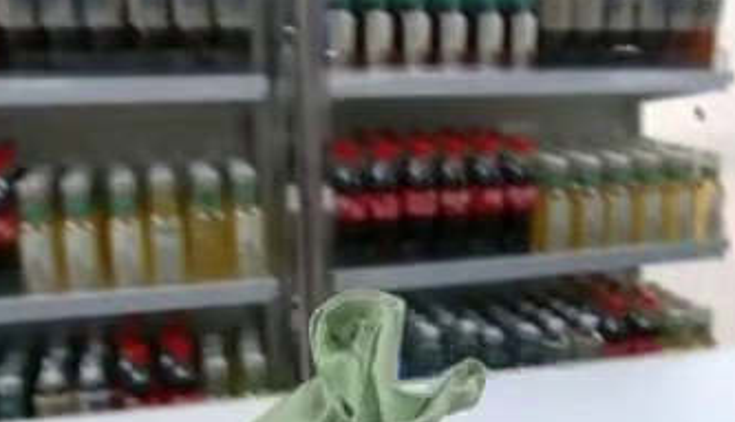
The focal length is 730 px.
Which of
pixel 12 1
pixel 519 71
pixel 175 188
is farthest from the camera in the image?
pixel 519 71

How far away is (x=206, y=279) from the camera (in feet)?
4.258

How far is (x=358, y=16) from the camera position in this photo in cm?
135.4

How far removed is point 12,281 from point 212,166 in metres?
0.406

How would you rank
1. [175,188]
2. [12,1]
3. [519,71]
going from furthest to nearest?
[519,71] > [175,188] > [12,1]

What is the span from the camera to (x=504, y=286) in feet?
5.639

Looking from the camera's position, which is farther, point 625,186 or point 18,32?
point 625,186

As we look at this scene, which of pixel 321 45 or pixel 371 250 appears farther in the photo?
pixel 371 250

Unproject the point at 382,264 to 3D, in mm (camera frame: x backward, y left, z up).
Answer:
(-1390, -29, -103)

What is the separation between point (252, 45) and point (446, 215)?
1.567ft

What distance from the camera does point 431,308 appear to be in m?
1.564

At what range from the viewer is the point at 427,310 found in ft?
5.112

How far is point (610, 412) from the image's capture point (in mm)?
592

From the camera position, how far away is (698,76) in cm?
153.2

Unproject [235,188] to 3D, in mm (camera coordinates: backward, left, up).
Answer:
(-1303, 237, 38)

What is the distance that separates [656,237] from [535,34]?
0.498m

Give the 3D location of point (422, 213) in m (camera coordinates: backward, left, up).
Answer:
(-1.397, -0.104, -0.006)

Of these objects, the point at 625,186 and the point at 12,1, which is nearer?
the point at 12,1

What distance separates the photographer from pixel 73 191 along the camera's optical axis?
1218 mm

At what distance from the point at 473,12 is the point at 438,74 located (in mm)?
140

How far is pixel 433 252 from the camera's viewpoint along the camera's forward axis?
1.427 metres

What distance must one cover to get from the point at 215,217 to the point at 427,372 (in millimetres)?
513

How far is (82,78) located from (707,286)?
188.9 cm
